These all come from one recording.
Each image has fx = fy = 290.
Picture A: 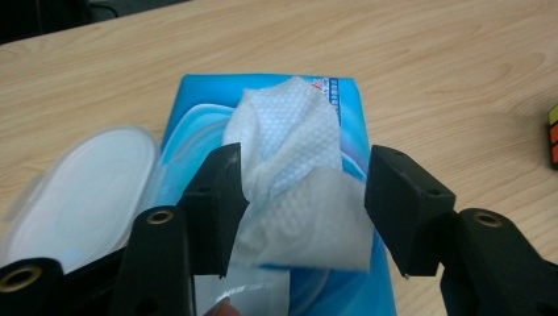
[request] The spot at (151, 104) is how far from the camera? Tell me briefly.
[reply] About 26.1 cm from the camera.
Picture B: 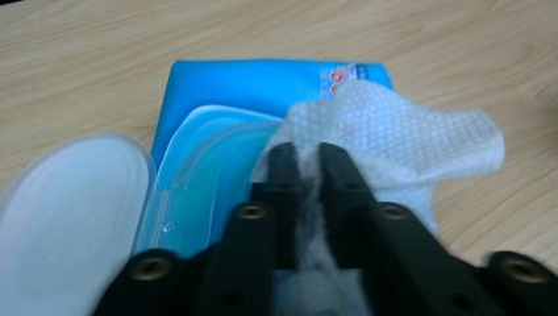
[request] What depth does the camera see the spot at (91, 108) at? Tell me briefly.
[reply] 21.2 cm, roughly.
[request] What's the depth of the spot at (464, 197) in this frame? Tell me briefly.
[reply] I'd estimate 18.3 cm.
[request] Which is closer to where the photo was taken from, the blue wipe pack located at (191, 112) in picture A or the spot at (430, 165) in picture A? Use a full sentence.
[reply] That's the blue wipe pack located at (191, 112) in picture A.
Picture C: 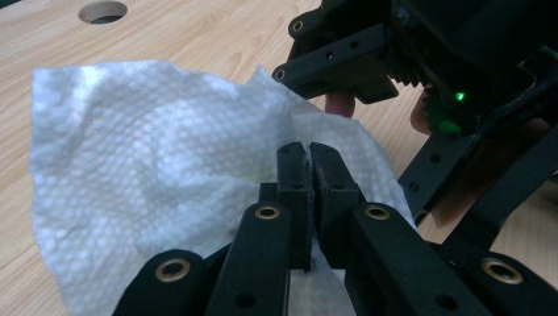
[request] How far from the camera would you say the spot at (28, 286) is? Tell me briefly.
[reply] It's 15.7 cm away.
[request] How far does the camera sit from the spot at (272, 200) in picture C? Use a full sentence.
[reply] The camera is 8.1 cm from the spot at (272, 200) in picture C.
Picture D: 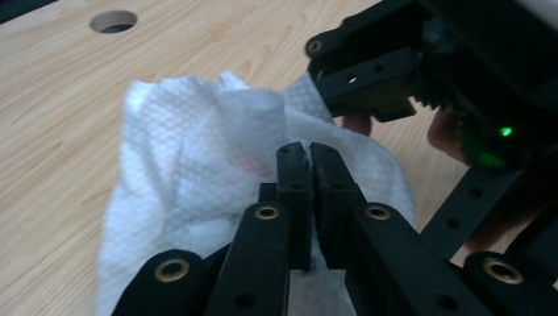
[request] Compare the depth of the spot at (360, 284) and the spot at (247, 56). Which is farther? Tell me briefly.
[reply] That would be the spot at (247, 56).
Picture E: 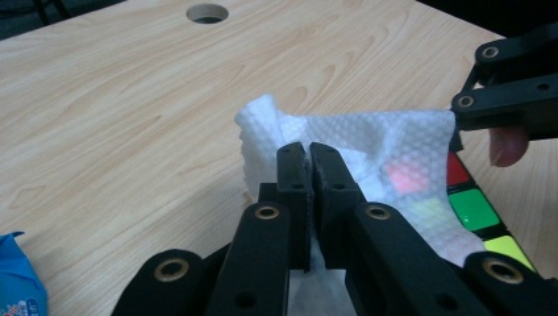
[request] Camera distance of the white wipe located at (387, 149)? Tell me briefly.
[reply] Looks like 10.4 cm.
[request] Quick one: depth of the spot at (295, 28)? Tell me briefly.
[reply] The camera is 33.6 cm from the spot at (295, 28).
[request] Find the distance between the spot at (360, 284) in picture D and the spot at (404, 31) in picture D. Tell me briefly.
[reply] ~8.9 cm
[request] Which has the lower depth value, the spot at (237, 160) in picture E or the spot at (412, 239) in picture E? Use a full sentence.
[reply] It looks like the spot at (412, 239) in picture E is nearer.
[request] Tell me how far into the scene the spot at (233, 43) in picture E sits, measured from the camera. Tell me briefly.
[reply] 30.6 cm.
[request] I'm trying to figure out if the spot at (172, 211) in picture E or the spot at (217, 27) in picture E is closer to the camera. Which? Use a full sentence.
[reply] The spot at (172, 211) in picture E is the nearer one.
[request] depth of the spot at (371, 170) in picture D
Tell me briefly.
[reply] Its depth is about 10.3 cm.
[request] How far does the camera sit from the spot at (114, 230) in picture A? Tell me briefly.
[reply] Close to 12.0 cm.
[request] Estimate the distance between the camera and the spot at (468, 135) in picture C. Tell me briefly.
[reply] It's about 8.3 cm away.
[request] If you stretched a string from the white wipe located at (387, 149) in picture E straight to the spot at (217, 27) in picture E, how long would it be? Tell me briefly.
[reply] About 28.6 cm apart.
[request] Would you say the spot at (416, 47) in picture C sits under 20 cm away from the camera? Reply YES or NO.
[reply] YES
